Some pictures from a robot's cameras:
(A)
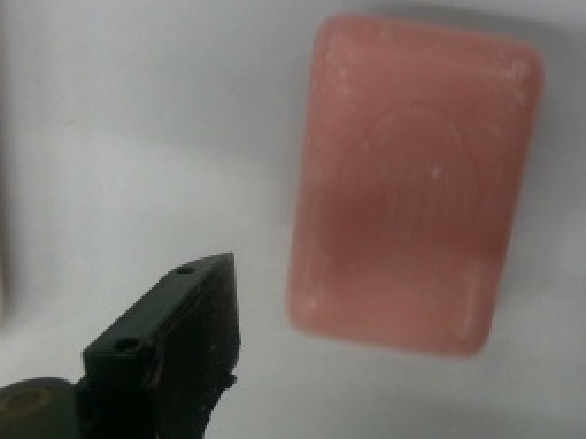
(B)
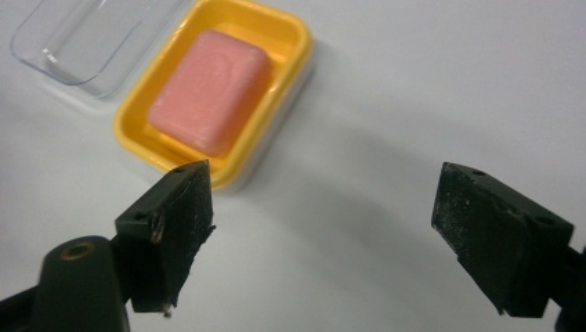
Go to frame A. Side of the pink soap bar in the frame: right.
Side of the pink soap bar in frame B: left.
